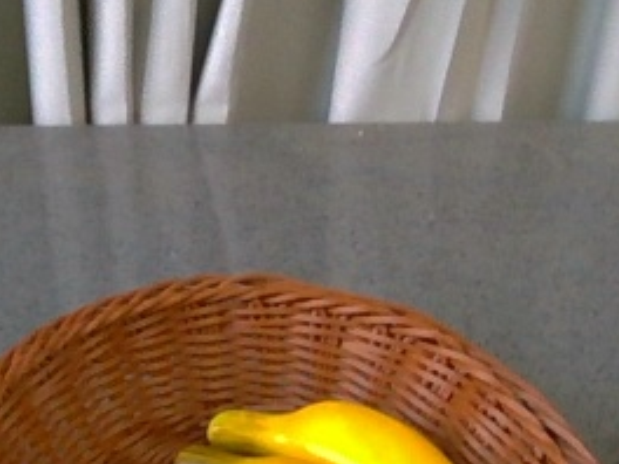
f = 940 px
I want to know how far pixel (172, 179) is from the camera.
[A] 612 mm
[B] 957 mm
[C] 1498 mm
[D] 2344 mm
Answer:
[A] 612 mm
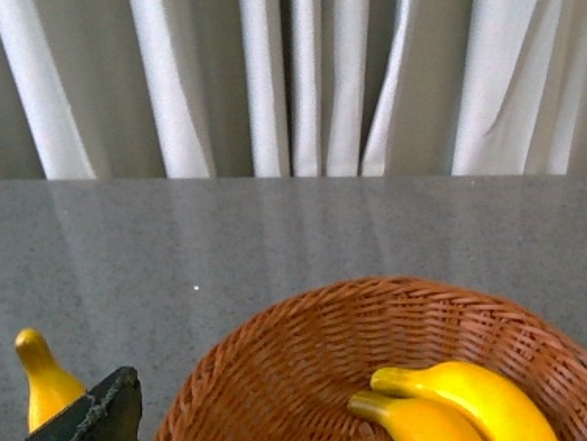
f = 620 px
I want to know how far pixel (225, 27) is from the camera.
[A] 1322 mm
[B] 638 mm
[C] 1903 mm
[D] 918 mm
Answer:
[B] 638 mm
